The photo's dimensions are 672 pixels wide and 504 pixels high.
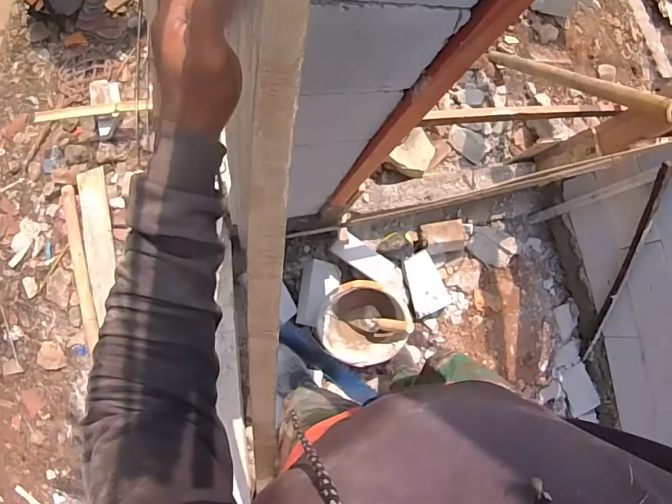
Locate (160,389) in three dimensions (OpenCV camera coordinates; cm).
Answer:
(-13.8, 10.8, 34.2)

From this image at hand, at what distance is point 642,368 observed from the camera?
4.500 ft

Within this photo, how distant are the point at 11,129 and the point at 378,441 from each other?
1973 mm

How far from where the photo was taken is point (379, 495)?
0.263 metres

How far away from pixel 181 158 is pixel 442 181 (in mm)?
1285

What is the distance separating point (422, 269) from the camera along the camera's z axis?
5.106ft

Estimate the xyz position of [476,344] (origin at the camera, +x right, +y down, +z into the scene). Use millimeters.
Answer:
(494, 334, 1614)

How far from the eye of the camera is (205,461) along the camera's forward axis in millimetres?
323

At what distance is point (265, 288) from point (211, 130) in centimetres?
12.7

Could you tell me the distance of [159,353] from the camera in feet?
1.118

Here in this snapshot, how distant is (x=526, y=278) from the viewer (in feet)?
5.449

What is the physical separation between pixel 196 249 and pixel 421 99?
408 mm

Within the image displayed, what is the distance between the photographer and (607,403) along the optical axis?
1610 mm

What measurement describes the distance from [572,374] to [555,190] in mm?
727

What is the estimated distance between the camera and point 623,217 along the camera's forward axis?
130.4 centimetres

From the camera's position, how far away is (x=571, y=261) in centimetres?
164.1

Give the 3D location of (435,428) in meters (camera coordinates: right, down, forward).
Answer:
(0.075, 0.138, 0.345)
